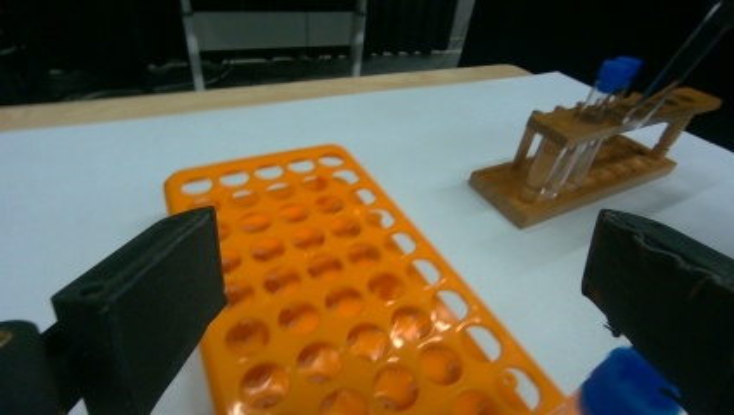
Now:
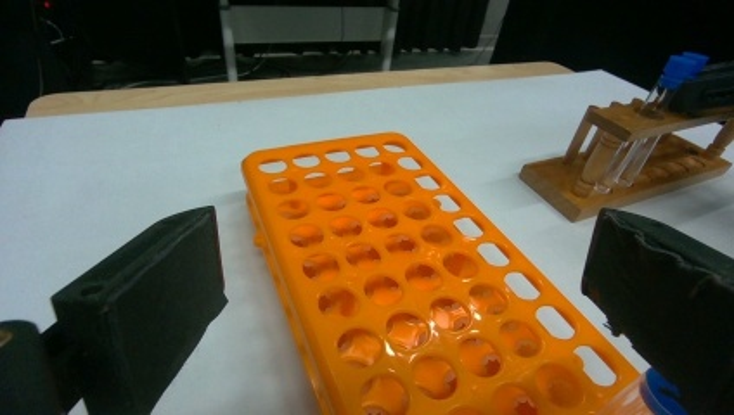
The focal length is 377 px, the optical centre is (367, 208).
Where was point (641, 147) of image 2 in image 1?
[586, 150]
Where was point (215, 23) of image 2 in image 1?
[180, 30]
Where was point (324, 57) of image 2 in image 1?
[295, 63]
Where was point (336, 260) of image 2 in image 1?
[252, 287]
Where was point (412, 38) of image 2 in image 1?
[383, 42]
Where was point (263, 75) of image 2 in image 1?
[232, 82]
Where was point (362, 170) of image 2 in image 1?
[293, 186]
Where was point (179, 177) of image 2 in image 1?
[106, 198]
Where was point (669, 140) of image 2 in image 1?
[617, 142]
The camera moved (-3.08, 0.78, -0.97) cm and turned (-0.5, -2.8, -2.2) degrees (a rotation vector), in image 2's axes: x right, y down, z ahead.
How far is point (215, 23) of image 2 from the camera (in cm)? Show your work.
In image 1: (180, 30)
Lens distortion: small
Corrected for the turn = (180, 30) rotated by (0.5, 2.8, 2.2) degrees = (209, 23)
Parallax in x = 209 − 215 = -6 px, too small to triangulate
Depth by eye ≈ 194.8 cm
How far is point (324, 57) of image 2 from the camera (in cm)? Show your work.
In image 1: (295, 63)
Lens distortion: small
Corrected for the turn = (295, 63) rotated by (0.5, 2.8, 2.2) degrees = (319, 58)
Parallax in x = 319 − 324 = -5 px, too small to triangulate
Depth by eye ≈ 225.4 cm
